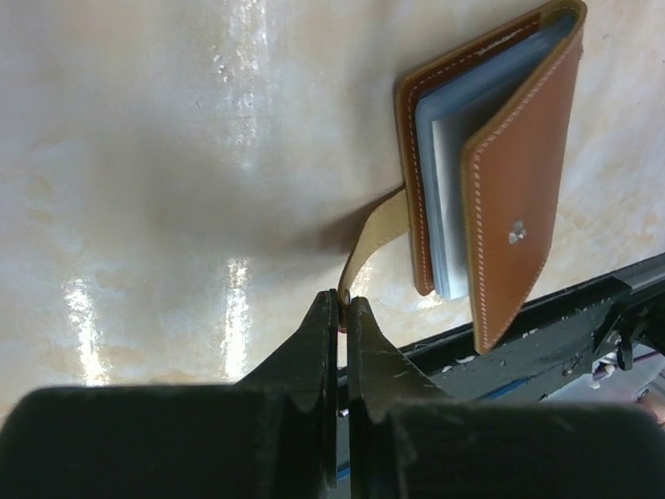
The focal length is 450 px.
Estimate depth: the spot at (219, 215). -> Maybe 127 millimetres.
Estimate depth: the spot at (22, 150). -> Maybe 93 millimetres.
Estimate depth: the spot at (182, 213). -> Maybe 121 millimetres.
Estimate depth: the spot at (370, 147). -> Maybe 141 millimetres.
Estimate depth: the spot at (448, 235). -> Maybe 156 millimetres.
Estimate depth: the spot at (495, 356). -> Maybe 297 millimetres.
